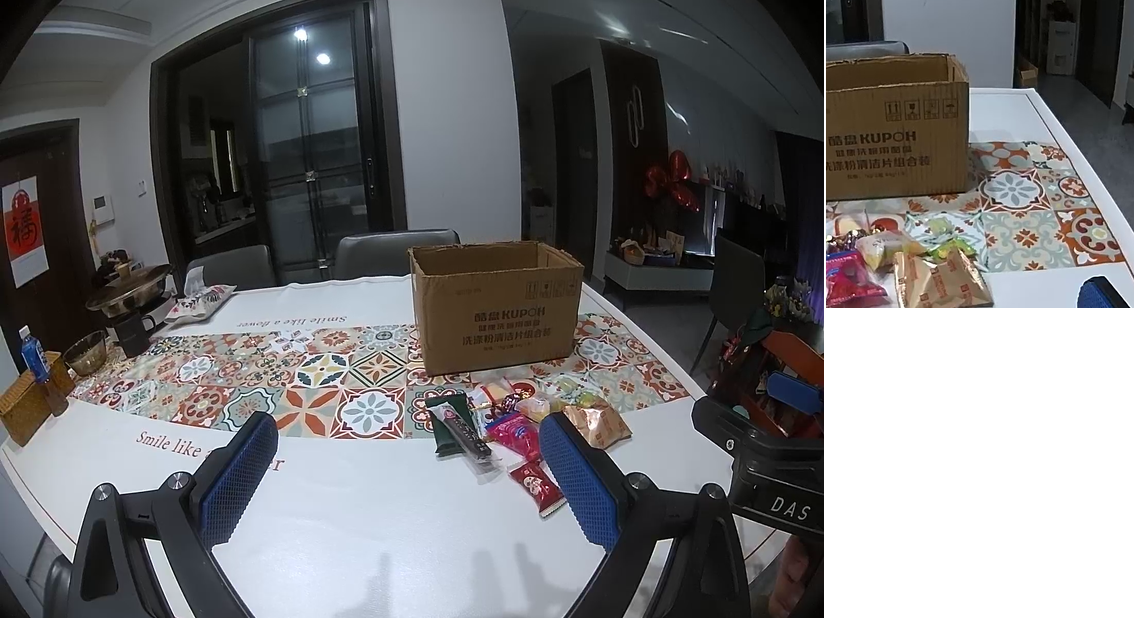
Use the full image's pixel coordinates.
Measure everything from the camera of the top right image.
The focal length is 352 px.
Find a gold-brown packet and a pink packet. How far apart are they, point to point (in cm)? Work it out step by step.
Gold-brown packet: pixel (938, 286), depth: about 28.5 cm
Pink packet: pixel (847, 279), depth: about 30.0 cm
Difference across the image: about 8.2 cm
Depth difference = 30.0 - 28.5 = 1.5 cm
Straight-line distance = sqrt(difference across the image^2 + depth difference^2) = sqrt(8.2^2 + 1.5^2) = 8.3 cm
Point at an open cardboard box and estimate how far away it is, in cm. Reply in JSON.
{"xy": [872, 135], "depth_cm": 39.4}
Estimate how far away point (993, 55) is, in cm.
151.8
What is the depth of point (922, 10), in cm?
141.4
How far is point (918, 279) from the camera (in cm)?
29.0
